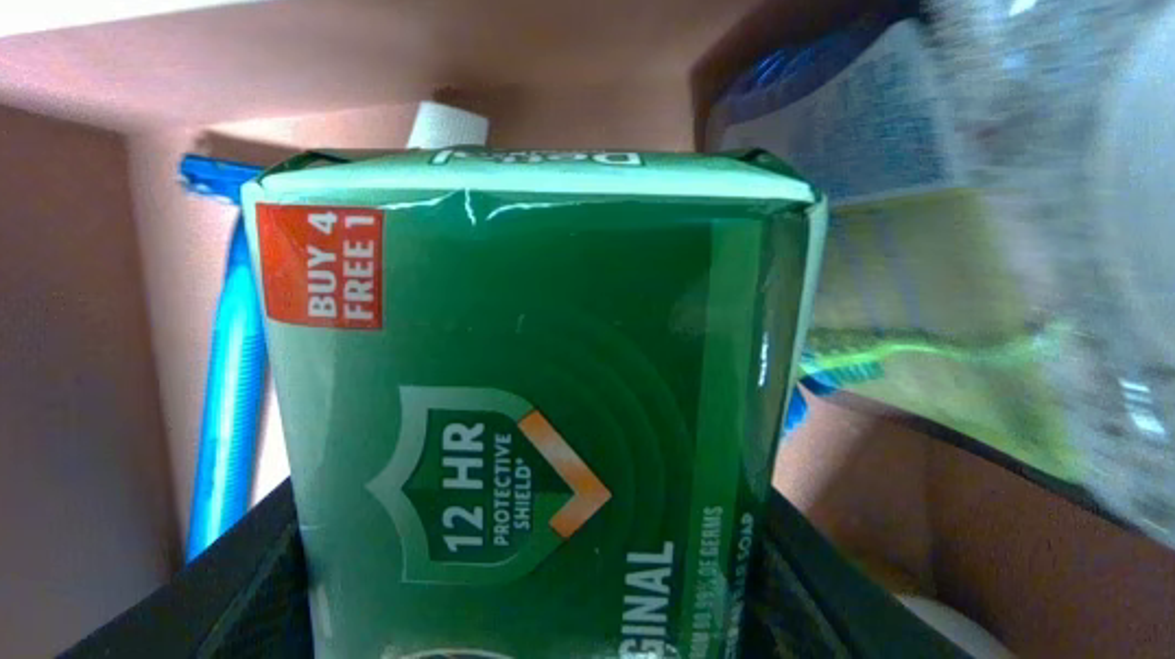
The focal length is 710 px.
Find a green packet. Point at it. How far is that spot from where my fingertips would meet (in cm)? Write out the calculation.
Where the fingertips would meet: at (526, 522), depth: about 9.5 cm
Green packet: at (538, 306), depth: about 6.2 cm
Forward = object depth - fingertip depth = 6.2 - 9.5 = -3.3 cm
Right of the fingertips: about 0.1 cm
Down from the fingertips: about -3.1 cm
Straight-line distance = sqrt(forward^2 + right^2 + down^2) = sqrt((-3.3)^2 + 0.1^2 + (-3.1)^2) = 4.5 cm
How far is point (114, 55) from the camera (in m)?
0.105
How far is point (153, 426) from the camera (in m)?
0.167
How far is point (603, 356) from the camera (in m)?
0.063
